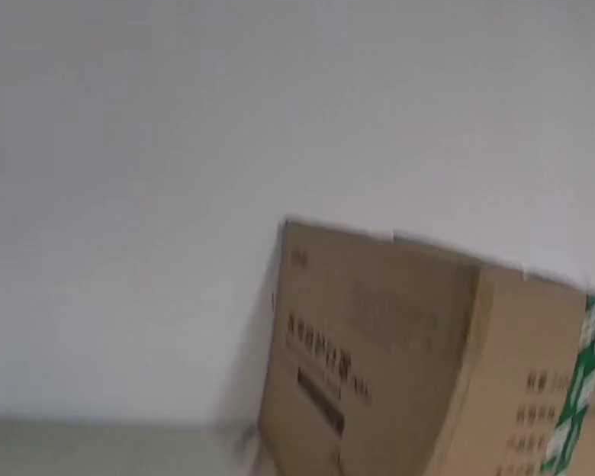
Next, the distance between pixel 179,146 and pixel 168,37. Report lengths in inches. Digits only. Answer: 10.0
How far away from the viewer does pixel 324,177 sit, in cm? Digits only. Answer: 105.7
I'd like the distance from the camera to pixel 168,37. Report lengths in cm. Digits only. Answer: 90.1
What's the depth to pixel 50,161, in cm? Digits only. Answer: 82.5
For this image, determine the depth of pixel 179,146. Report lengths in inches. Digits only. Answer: 36.5
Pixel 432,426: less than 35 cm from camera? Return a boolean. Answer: False
